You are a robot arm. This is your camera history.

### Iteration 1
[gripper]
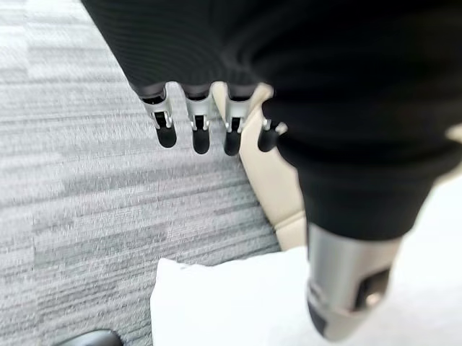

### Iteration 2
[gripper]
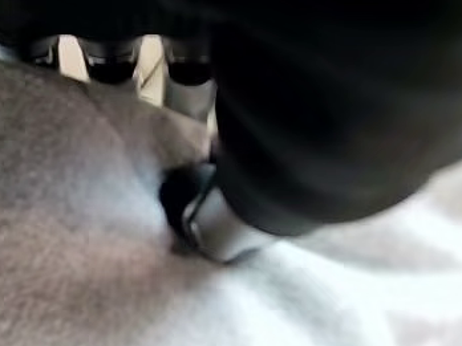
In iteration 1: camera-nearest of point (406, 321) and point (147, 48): point (147, 48)
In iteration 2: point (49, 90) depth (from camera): 10.8 centimeters
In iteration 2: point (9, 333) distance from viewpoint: 7.8 centimeters
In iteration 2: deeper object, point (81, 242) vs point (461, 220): point (461, 220)
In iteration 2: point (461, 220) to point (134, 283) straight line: 11.7 centimeters
